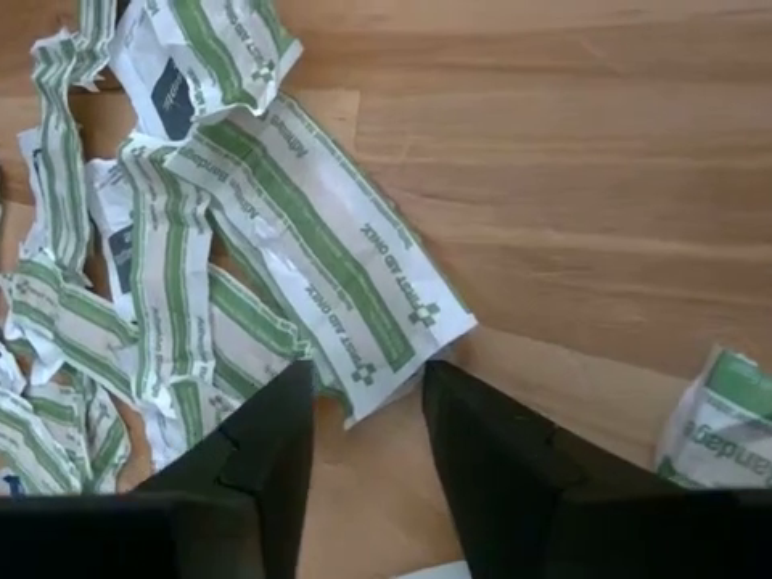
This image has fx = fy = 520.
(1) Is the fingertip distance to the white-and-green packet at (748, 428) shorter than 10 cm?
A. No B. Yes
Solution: B.
